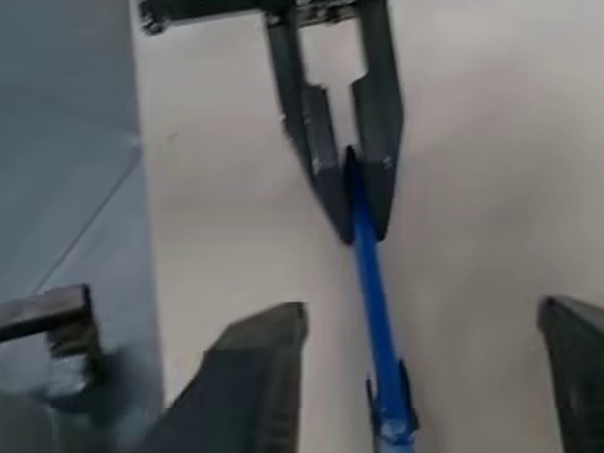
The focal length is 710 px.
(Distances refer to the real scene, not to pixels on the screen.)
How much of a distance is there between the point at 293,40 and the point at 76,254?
89.6 centimetres

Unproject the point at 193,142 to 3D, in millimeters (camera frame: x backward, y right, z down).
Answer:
(-261, -38, -30)

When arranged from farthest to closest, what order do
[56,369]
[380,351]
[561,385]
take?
[56,369] → [380,351] → [561,385]

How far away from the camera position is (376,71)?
0.706ft

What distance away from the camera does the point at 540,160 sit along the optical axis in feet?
0.83

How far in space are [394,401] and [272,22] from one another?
0.380 feet

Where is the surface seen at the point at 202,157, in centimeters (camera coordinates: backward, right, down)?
(-25.7, -3.5, -2.4)

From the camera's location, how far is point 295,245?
23.3 cm

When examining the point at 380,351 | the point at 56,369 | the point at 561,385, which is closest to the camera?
the point at 561,385

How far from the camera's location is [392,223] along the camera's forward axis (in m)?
0.24

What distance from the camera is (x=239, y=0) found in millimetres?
229

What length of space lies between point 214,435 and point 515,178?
204mm

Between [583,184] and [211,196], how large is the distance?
0.431ft

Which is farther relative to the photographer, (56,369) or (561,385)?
(56,369)

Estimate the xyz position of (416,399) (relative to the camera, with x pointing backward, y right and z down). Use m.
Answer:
(-0.201, 0.033, 0.050)

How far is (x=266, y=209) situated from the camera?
24.2cm

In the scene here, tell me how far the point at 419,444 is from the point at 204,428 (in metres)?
0.14

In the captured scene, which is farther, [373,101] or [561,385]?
[373,101]

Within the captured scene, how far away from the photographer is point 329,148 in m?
0.22

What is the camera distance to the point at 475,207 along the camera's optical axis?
24.0 cm

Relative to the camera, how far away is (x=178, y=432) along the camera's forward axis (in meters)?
0.07

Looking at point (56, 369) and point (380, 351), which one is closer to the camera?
point (380, 351)

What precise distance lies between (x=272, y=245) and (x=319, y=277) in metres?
0.02
